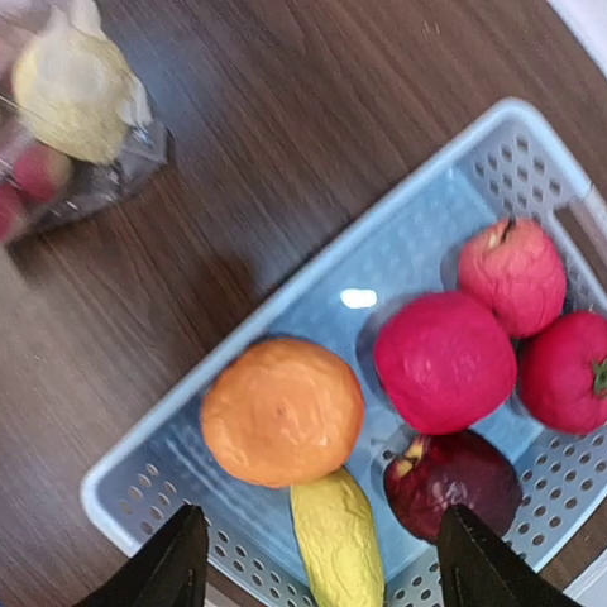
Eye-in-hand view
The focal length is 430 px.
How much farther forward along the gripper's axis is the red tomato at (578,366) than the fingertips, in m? 0.117
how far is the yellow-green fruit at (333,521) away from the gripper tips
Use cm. 13.9
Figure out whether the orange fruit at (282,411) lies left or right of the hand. left
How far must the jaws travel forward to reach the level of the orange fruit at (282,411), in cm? 9.6
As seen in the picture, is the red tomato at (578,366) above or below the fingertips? above
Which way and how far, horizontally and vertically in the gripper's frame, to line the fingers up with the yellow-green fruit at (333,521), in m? 0.007 right, 0.110 down
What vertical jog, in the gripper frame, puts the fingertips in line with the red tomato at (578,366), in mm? 32 down
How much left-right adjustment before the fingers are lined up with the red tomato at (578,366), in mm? 147 right
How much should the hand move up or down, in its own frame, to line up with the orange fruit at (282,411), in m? 0.039 down
